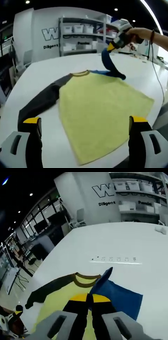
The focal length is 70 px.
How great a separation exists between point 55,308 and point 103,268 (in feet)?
0.966

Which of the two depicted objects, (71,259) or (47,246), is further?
(47,246)

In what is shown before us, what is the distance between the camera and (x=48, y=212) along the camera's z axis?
120.32 inches

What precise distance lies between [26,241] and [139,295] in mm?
5384

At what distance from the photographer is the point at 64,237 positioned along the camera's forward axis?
34.18 inches

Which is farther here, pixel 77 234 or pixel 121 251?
pixel 77 234

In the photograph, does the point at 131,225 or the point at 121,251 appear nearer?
the point at 121,251

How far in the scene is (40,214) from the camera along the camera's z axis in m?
3.207

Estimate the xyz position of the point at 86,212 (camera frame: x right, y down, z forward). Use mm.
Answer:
(56, -1502, 2204)

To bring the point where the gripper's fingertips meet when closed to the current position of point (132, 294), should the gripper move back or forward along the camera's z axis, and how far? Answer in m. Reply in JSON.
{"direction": "forward", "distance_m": 0.072}

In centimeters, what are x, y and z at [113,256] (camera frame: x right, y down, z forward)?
(16.0, 0.2, 37.5)

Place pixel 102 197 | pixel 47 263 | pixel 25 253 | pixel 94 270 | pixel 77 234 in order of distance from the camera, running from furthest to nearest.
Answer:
pixel 25 253, pixel 102 197, pixel 77 234, pixel 47 263, pixel 94 270

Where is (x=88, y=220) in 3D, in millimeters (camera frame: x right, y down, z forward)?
(151, -1254, 2389)

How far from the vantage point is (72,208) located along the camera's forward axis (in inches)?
77.45

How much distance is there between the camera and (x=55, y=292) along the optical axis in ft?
1.051

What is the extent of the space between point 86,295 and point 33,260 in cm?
326.6

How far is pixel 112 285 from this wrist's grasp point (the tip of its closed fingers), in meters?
0.169

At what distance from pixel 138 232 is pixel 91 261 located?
1.489ft

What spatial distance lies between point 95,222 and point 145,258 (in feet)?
7.831

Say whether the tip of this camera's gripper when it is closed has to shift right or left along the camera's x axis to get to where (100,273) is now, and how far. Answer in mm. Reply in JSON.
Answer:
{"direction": "right", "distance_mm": 56}

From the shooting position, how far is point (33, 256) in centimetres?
310.0

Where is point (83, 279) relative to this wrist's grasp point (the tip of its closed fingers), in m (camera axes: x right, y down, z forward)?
(-0.020, 0.045, 0.206)

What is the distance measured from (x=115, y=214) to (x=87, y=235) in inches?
76.83

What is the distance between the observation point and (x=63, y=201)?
6.091 ft

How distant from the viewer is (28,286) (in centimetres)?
43.4

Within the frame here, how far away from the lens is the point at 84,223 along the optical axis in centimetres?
188.4

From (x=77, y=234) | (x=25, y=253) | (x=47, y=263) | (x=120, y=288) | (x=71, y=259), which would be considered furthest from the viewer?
(x=25, y=253)
